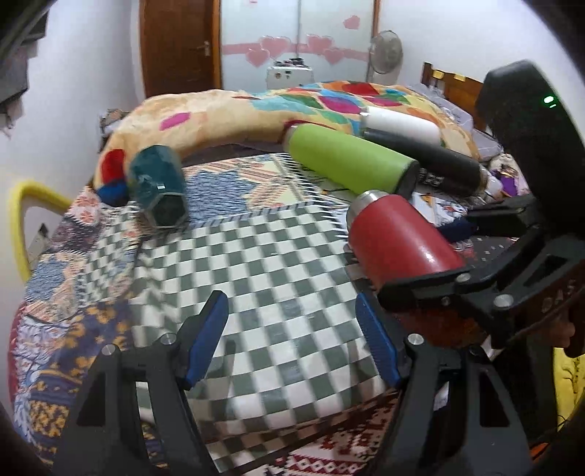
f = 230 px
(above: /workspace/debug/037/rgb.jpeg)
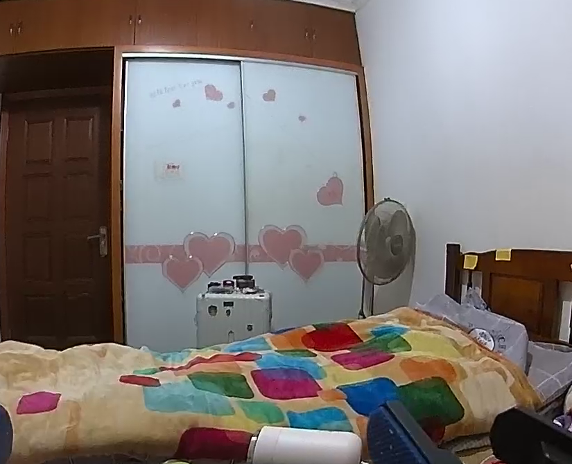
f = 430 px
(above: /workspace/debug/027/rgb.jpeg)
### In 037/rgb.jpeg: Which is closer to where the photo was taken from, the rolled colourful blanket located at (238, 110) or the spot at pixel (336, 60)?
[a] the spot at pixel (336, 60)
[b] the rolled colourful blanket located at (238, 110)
b

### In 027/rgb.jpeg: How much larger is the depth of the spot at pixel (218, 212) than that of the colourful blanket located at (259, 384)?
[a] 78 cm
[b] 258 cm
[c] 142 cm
c

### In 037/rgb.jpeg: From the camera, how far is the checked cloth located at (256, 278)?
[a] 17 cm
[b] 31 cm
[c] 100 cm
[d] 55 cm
a

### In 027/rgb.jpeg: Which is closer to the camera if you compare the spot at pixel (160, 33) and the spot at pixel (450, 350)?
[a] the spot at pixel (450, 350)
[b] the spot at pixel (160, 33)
a

